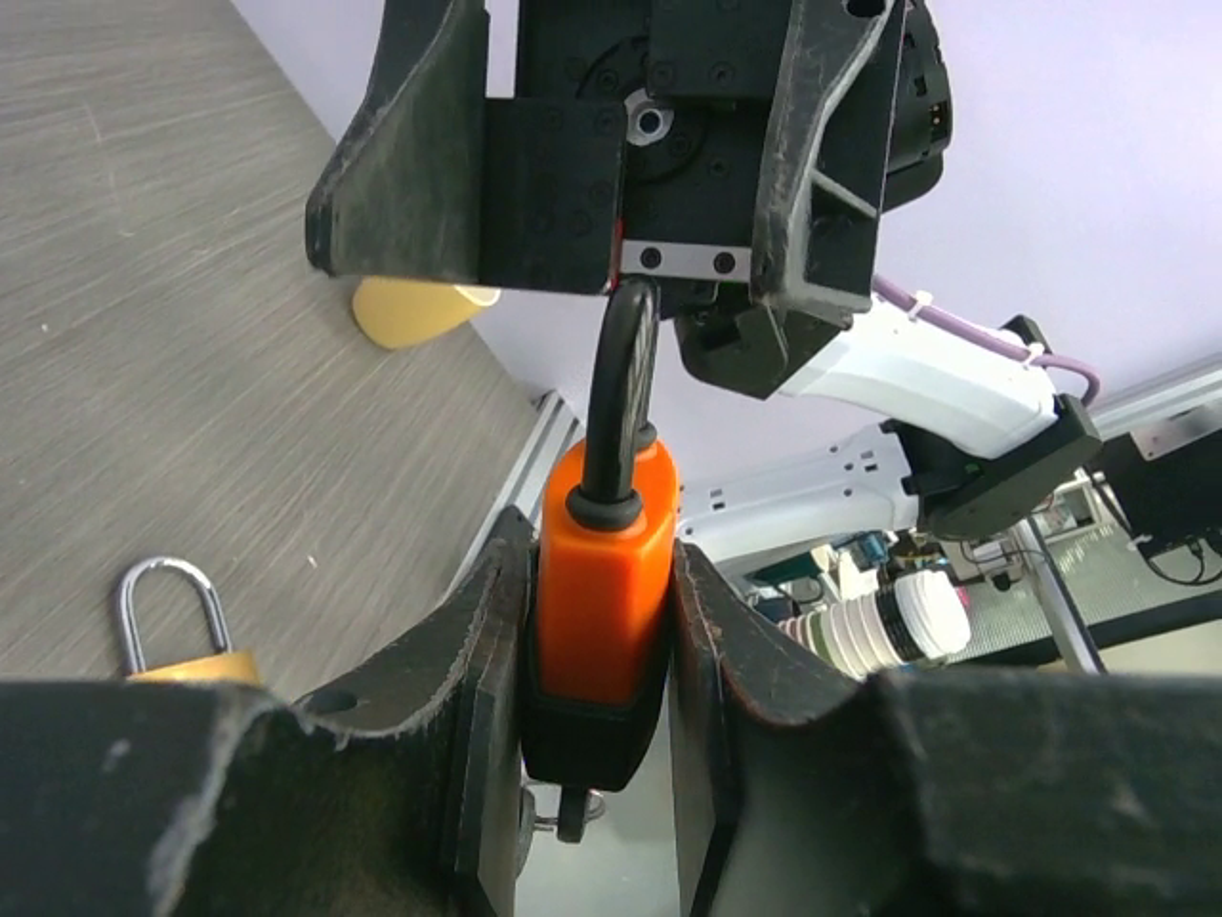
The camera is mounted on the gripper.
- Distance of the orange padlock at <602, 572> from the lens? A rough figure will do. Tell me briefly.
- Along the camera's viewing axis, the orange padlock at <602, 572> is 10 centimeters out.
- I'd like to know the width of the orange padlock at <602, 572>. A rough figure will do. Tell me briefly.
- For the orange padlock at <602, 572>, the width is 2 centimeters.
